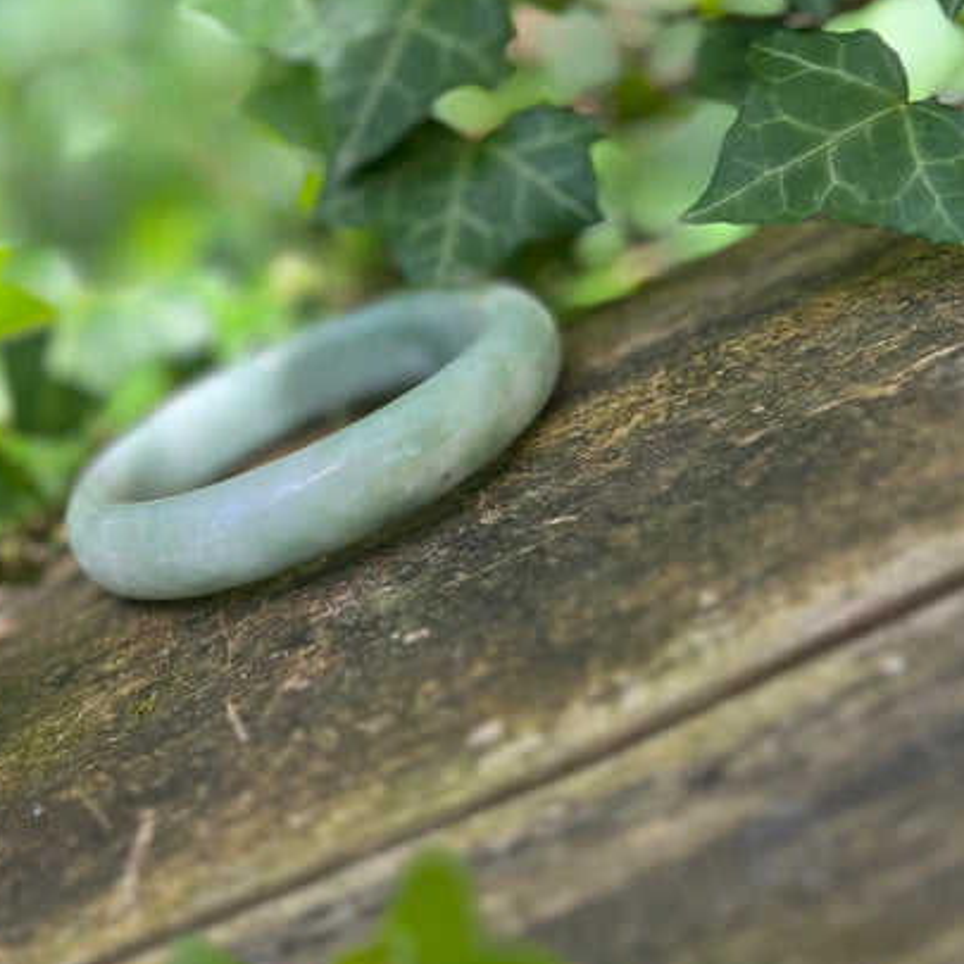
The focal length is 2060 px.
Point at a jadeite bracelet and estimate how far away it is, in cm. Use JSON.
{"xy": [329, 477], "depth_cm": 27.1}
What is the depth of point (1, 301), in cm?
32.9
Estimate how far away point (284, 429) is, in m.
0.349
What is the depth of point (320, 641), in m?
0.261
